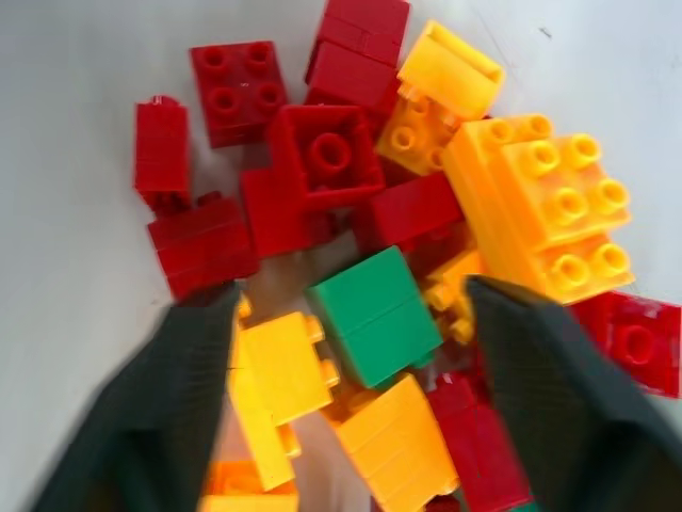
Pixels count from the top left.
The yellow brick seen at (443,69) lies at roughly 5.3 inches from the camera.
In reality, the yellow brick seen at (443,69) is 1.2 inches wide.
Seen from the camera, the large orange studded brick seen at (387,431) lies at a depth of 4.8 inches.
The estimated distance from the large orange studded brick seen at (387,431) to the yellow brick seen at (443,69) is 4.5 inches.
